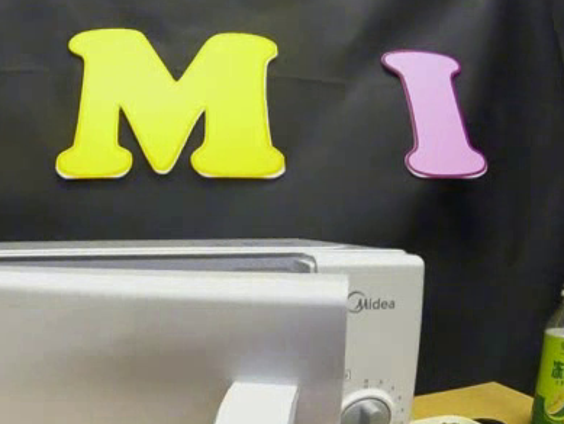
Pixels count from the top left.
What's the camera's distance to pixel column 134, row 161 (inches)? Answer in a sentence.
I'd say 27.1 inches.

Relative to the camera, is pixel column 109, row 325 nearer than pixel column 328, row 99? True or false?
True

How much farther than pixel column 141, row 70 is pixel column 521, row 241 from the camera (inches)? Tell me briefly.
Approximately 6.9 inches.

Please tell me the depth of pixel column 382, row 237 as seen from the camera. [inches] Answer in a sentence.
Pixel column 382, row 237 sits about 31.0 inches away.

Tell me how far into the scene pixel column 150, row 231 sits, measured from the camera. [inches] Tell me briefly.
About 27.0 inches.

